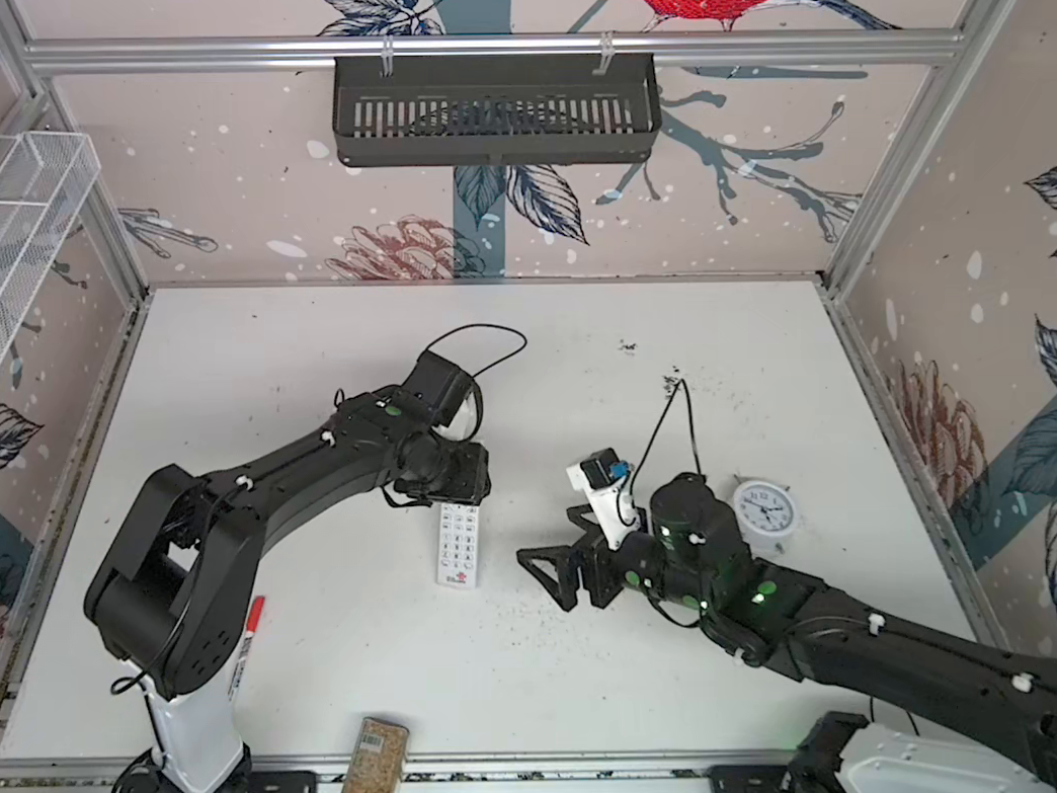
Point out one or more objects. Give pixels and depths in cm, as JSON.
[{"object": "glass spice jar", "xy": [374, 776], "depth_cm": 72.8}]
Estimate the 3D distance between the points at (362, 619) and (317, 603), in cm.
6.2
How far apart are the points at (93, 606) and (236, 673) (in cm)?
38.8
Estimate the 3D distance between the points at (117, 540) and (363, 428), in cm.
21.8
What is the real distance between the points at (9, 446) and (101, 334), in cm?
31.0
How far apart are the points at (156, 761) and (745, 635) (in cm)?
51.4
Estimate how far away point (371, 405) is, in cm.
69.0
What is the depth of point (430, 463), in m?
0.767
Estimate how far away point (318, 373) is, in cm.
115.4
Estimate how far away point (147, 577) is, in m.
0.495
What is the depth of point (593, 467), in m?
0.720
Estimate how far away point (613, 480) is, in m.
0.722
